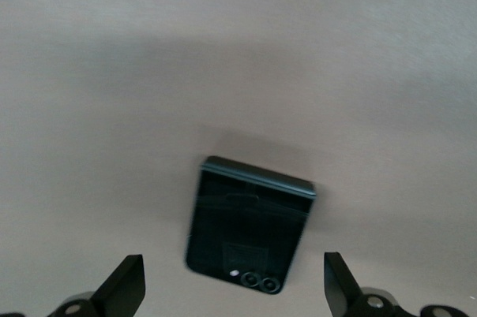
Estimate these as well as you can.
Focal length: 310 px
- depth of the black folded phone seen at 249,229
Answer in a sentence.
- In this image, the depth of the black folded phone seen at 249,229 is roughly 188 mm.
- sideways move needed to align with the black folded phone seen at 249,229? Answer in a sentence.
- The arm's lateral step to align the jaws with the black folded phone seen at 249,229 is 8 mm to the right.
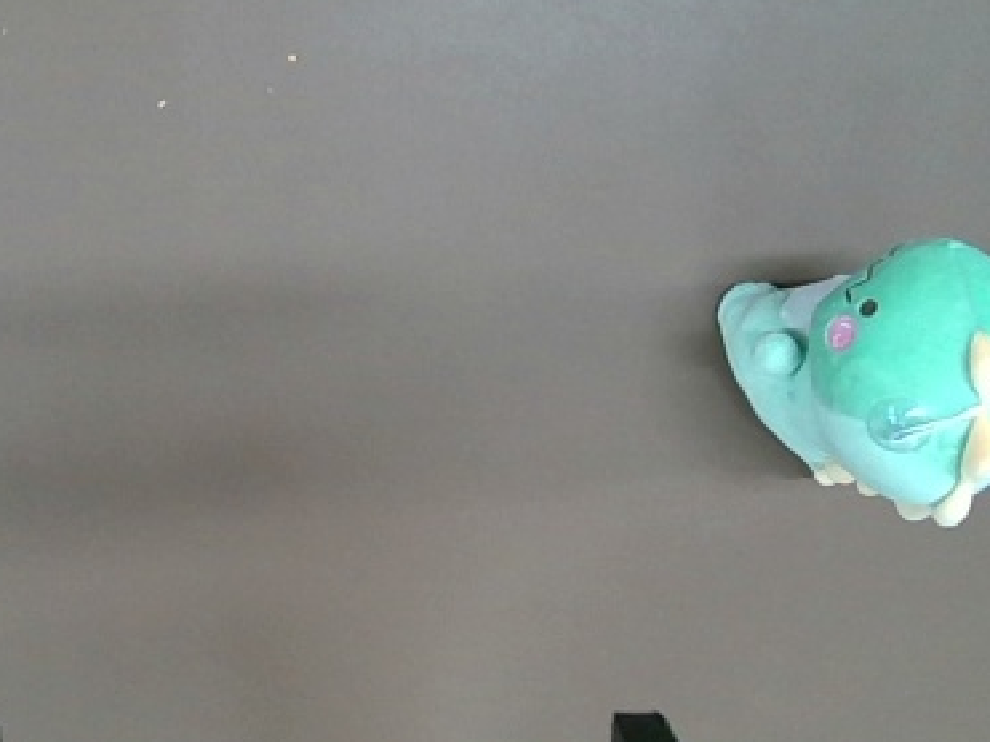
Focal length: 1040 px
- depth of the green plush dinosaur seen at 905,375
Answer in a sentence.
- In this image, the depth of the green plush dinosaur seen at 905,375 is roughly 453 mm.
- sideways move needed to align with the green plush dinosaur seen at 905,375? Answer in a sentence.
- The arm's lateral step to align the jaws with the green plush dinosaur seen at 905,375 is 246 mm to the right.
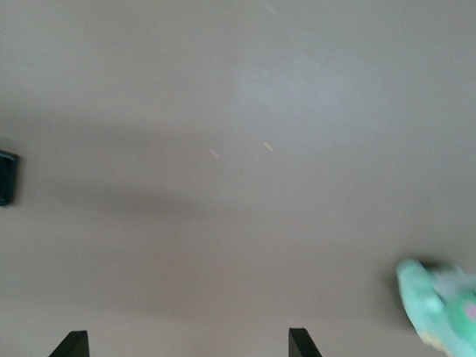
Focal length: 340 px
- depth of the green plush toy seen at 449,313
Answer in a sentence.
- In this image, the depth of the green plush toy seen at 449,313 is roughly 436 mm.
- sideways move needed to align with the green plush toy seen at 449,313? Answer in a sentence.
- The arm's lateral step to align the jaws with the green plush toy seen at 449,313 is 322 mm to the right.
